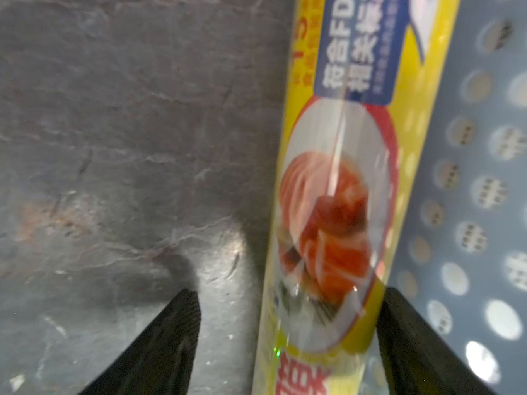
1. How far should you strafe to line up with the basket at pixel x=511, y=175, in cm?
right 6.3 centimetres
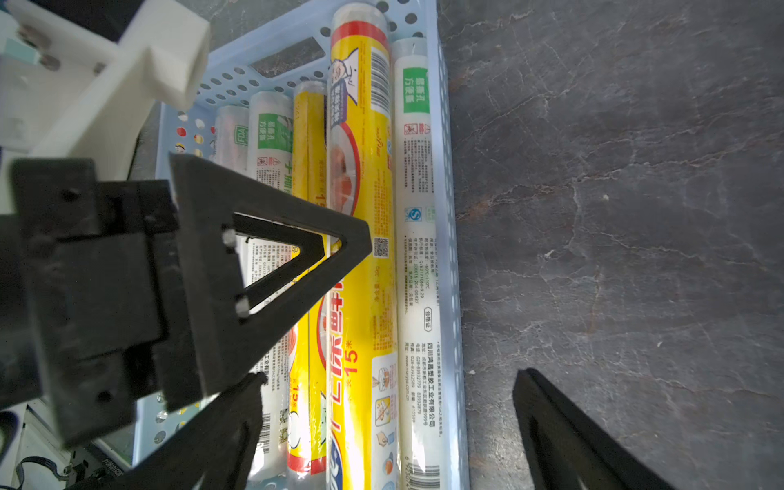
2. How far should you strafe to line up with the white green-print roll at pixel x=417, y=220, in cm?
right 1.9 centimetres
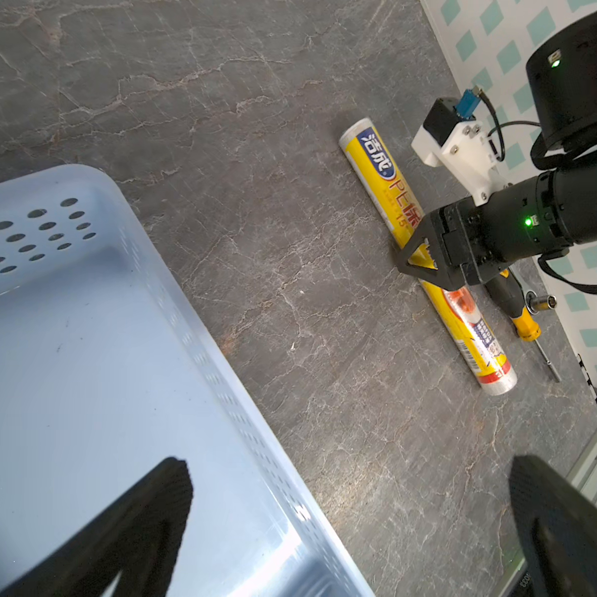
3. How far should you strafe to line up with the lone yellow roll at pixel x=379, y=170, in cm?
right 3.7 centimetres
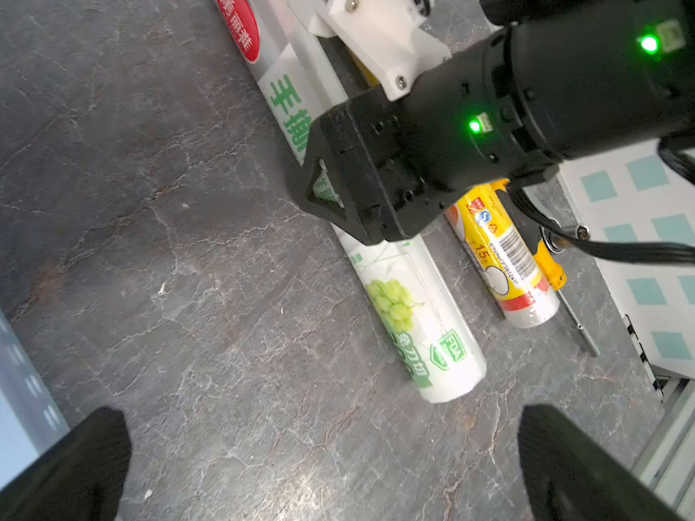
4. How far should you strafe to line up with the yellow-handled screwdriver at pixel x=556, y=266, in cm?
right 19.9 centimetres
